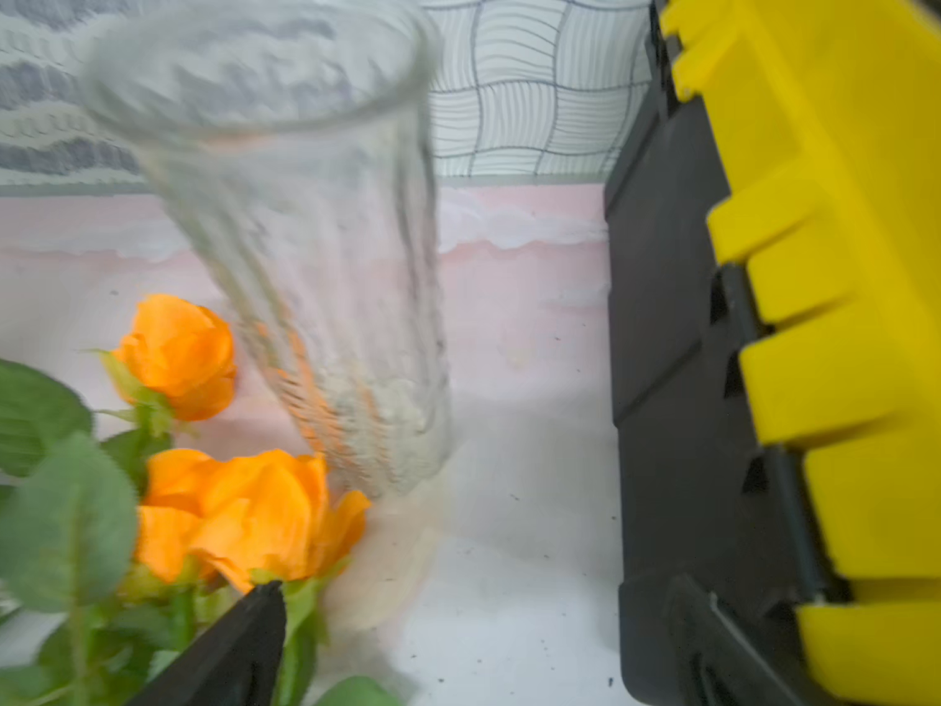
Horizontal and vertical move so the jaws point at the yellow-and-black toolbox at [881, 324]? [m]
Right: 0.087 m; up: 0.055 m.
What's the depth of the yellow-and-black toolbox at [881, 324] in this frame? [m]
0.089 m.
